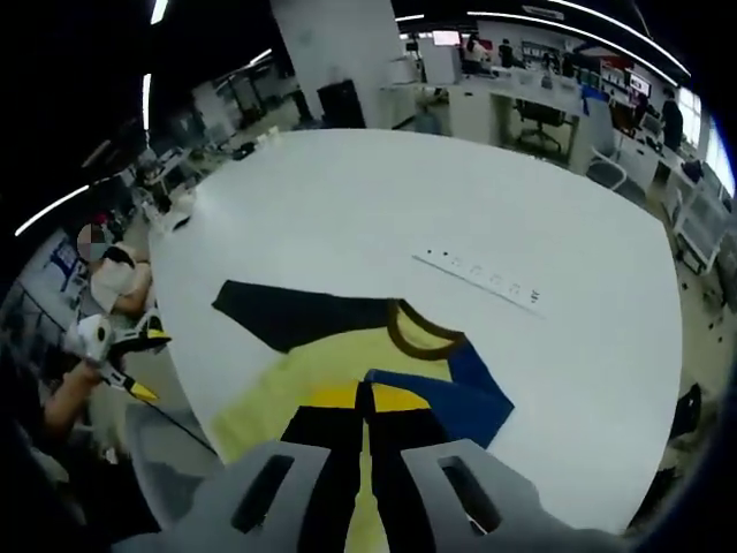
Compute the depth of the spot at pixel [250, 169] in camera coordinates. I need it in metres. 1.103 metres
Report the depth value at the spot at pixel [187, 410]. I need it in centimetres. 38.3 centimetres
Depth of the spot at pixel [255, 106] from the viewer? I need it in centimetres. 408.2 centimetres
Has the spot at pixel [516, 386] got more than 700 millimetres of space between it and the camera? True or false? false
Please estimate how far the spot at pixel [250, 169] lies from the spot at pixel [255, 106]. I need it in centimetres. 477.6 centimetres
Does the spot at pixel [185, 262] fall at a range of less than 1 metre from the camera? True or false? true
